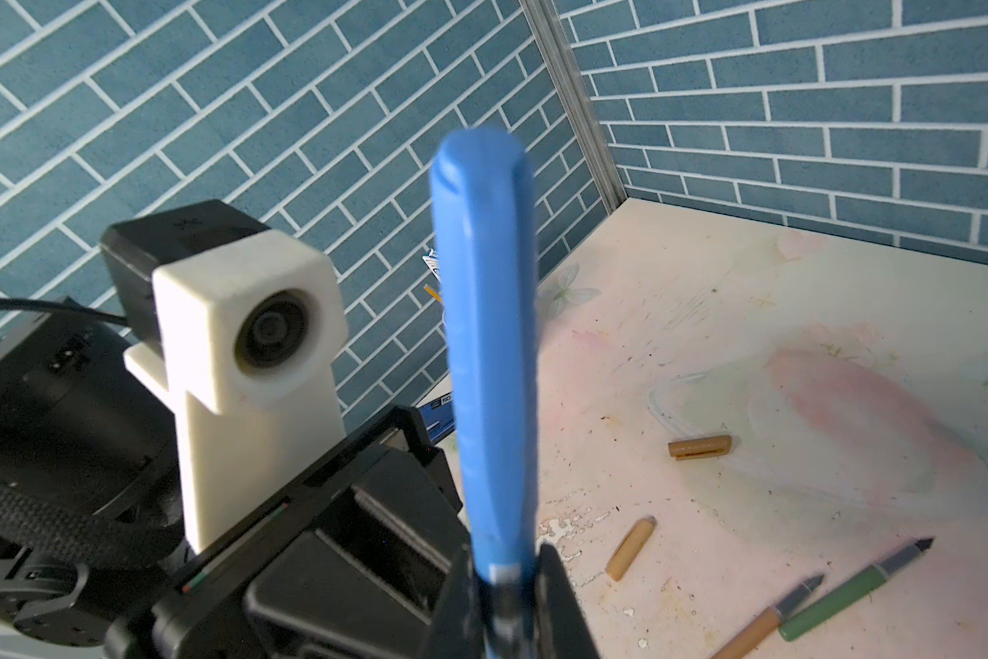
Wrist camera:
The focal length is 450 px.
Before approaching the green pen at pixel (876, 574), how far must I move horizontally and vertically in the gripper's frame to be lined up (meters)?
right: 0.269 meters; down: 0.210 meters
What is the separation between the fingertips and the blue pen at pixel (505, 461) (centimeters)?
4.0 centimeters
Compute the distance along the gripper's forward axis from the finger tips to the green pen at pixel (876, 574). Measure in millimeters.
145 millimeters
